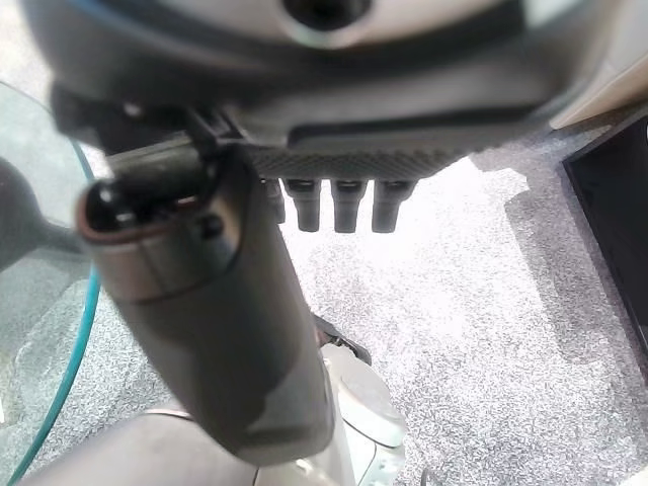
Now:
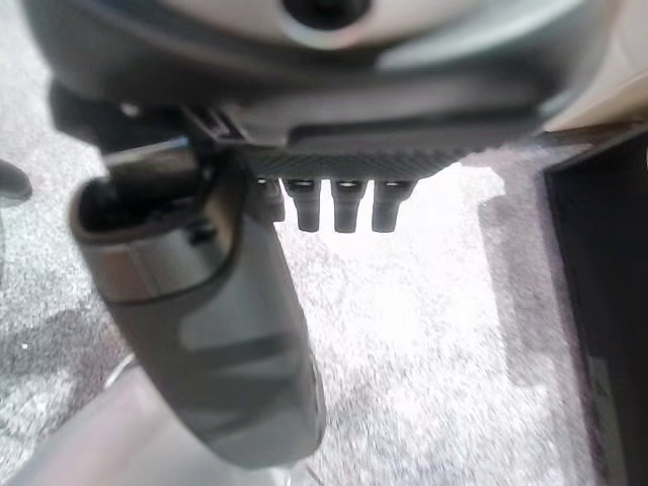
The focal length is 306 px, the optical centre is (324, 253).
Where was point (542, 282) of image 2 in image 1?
[581, 264]
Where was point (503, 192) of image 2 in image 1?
[527, 188]
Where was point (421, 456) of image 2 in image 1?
[487, 435]
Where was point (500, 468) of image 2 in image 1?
[567, 440]
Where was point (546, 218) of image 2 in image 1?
[574, 203]
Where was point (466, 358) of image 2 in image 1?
[516, 344]
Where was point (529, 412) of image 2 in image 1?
[587, 386]
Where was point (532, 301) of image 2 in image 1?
[574, 282]
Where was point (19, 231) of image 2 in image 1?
hidden
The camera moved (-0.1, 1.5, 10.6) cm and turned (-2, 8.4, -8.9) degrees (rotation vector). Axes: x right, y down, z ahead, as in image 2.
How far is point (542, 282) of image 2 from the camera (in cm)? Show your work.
In image 1: (581, 264)
Lens distortion: small
Corrected for the turn = (581, 264) rotated by (2, -8.4, 8.9) degrees = (509, 285)
Shift in x = 509 - 542 = -33 px
Pixels from centre = 509 - 324 = 185 px
Depth = (focal length × move right - pixels from centre × move ahead) / shift = (306 × (-0.1) - 185 × 10.6) / (-33) = (-30.6 - 1961) / (-33) = -1991.6 / (-33) = 60.4 cm
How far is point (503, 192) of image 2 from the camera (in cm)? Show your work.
In image 1: (527, 188)
Lens distortion: small
Corrected for the turn = (527, 188) rotated by (2, -8.4, 8.9) degrees = (476, 209)
Shift in x = 476 - 503 = -27 px
Pixels from centre = 476 - 324 = 152 px
Depth = (focal length × move right - pixels from centre × move ahead) / shift = (306 × (-0.1) - 152 × 10.6) / (-27) = (-30.6 - 1611.2) / (-27) = -1641.8 / (-27) = 60.8 cm
